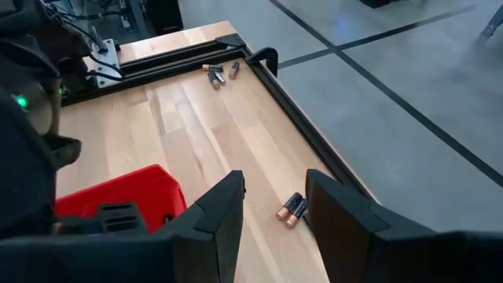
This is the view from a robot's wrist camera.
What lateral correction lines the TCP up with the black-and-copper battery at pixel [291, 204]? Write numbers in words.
Five centimetres right.
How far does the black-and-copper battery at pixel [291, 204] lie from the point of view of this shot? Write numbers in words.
Thirty-seven centimetres.
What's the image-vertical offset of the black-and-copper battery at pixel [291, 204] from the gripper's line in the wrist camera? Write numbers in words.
Sixteen centimetres down.
